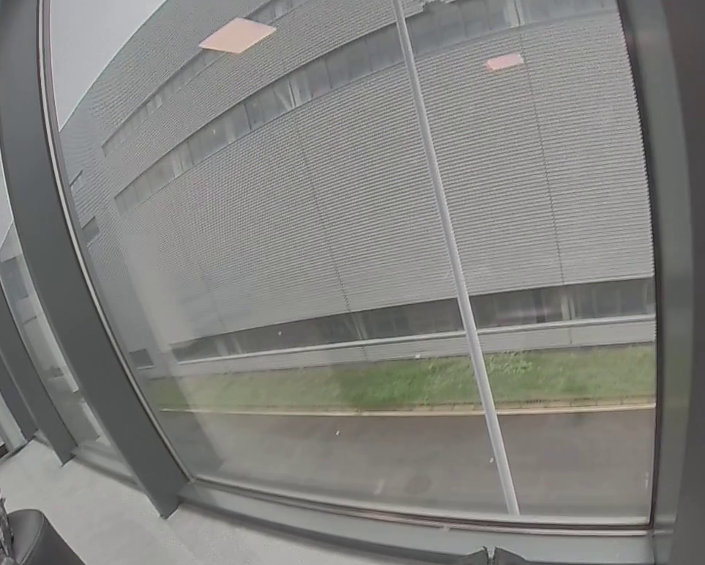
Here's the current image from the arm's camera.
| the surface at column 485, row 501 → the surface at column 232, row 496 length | 75.9 cm |
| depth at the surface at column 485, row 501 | 63.6 cm |
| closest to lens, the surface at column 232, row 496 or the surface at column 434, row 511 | the surface at column 434, row 511 |
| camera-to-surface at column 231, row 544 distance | 89.2 cm |
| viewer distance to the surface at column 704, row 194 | 21.5 cm |
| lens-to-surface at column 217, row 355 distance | 89.4 cm |
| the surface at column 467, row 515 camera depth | 65.9 cm |
